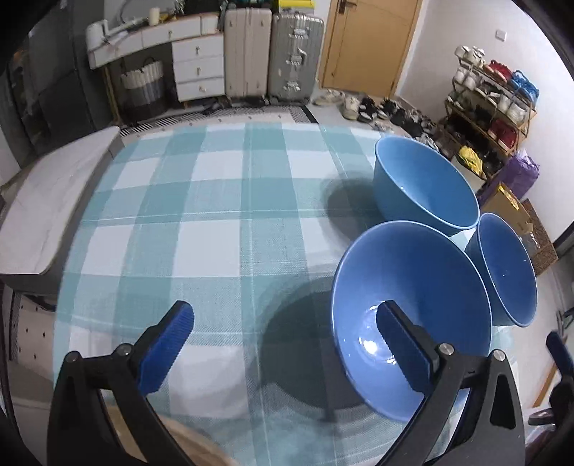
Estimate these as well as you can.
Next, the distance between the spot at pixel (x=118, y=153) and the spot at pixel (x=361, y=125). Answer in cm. 151.6 centimeters
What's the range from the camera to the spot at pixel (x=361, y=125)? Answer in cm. 137.7 centimeters
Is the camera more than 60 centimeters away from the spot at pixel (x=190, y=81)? yep
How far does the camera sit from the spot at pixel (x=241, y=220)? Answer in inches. 10.4 inches
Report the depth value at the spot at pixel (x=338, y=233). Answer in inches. 10.6 inches
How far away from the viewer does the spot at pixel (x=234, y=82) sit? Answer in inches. 48.1 inches
